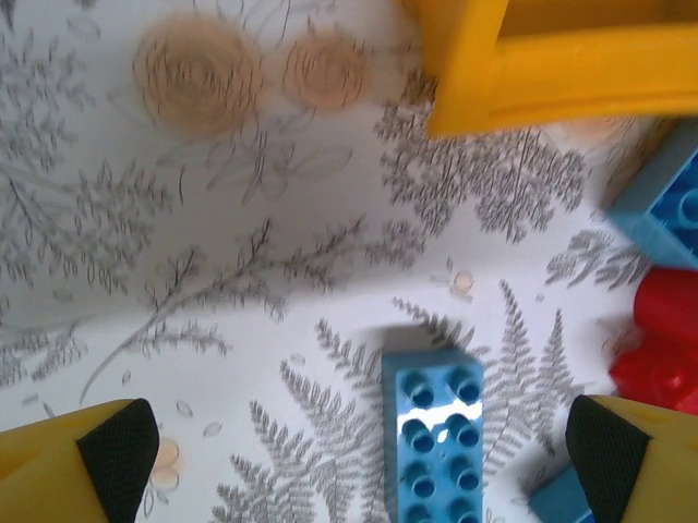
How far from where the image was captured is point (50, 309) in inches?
5.40

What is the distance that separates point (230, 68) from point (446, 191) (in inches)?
3.38

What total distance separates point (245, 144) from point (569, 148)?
12.2 cm

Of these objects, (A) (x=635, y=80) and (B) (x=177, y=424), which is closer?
(A) (x=635, y=80)

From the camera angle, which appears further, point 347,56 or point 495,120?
point 347,56

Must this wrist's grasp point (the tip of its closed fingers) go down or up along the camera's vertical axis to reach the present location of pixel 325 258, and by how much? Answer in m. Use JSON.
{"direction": "up", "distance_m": 0.036}

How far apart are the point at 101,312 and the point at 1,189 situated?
0.158 feet

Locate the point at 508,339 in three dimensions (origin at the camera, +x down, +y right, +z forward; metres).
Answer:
(0.031, 0.062, 0.168)

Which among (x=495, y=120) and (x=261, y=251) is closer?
(x=495, y=120)

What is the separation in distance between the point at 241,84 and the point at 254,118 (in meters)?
0.01

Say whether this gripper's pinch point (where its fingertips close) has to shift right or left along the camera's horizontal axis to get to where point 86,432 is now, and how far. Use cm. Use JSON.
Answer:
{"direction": "left", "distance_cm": 4.9}

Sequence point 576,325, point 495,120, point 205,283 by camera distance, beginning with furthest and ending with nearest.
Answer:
point 576,325, point 205,283, point 495,120

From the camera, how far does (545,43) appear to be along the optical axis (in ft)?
0.37

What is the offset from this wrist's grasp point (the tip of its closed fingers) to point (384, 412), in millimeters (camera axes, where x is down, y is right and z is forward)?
(22, 10, 66)

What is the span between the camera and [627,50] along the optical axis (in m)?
0.12

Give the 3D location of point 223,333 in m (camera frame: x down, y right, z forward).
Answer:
(0.025, -0.045, 0.148)

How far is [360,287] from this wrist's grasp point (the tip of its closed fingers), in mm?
66

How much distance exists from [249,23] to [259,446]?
0.15 meters

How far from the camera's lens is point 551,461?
0.581 ft

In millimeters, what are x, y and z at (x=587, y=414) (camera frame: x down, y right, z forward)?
(31, 48, 86)

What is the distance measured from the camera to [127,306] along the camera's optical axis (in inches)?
5.56

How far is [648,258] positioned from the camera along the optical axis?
0.17 meters

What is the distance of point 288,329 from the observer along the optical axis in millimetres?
152

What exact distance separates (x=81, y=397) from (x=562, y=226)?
186mm

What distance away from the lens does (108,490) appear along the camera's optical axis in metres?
0.08

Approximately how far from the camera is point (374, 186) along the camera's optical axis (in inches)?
5.98

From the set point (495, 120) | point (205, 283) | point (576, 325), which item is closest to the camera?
point (495, 120)
